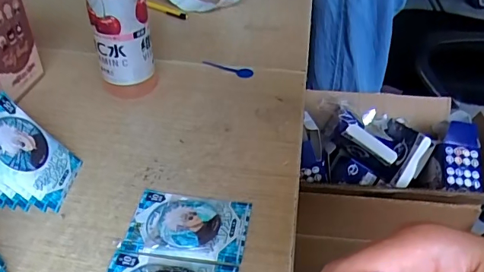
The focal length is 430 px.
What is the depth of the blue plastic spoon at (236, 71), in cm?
59.0
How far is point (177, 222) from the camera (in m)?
0.38
